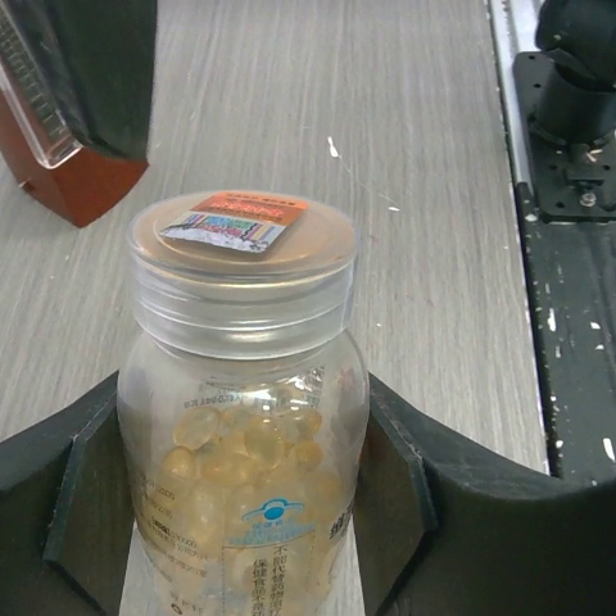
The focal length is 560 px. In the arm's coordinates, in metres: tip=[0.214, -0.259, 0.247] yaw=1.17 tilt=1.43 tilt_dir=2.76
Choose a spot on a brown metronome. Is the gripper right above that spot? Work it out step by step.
Brown metronome: pixel (68, 114)
Where the gripper would land: (239, 377)
Offset right in the picture ≈ -0.009 m
Offset up in the picture ≈ 0.001 m
Picture right, in the arm's axes = (cos(yaw), sin(yaw)) = (cos(1.17), sin(1.17)) = (0.390, 0.921)
Picture up, in the arm's axes = (-sin(yaw), cos(yaw)) = (-0.921, 0.390)
Move = offset right × picture right + offset up × picture up = -0.009 × (0.390, 0.921) + 0.001 × (-0.921, 0.390) = (-0.004, -0.008) m
New position = tip + move = (0.214, -0.259) + (-0.004, -0.008) = (0.210, -0.267) m
Distance to move = √((-0.004)² + (-0.008)²) = 0.009 m
Lined up (within 0.02 m)? 0.009 < 0.02, so yes
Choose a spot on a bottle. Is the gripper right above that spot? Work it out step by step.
Bottle: pixel (241, 404)
Where the gripper would land: (239, 377)
Offset right in the picture ≈ 0.010 m
Offset up in the picture ≈ -0.029 m
Picture right, in the arm's axes = (cos(yaw), sin(yaw)) = (cos(1.17), sin(1.17)) = (0.390, 0.921)
Picture up, in the arm's axes = (-sin(yaw), cos(yaw)) = (-0.921, 0.390)
Move = offset right × picture right + offset up × picture up = 0.010 × (0.390, 0.921) + (-0.029) × (-0.921, 0.390) = (0.031, -0.002) m
New position = tip + move = (0.214, -0.259) + (0.031, -0.002) = (0.245, -0.261) m
Distance to move = √(0.031² + (-0.002)²) = 0.031 m
Lined up (within 0.02 m)? 0.031 ≥ 0.02, so no
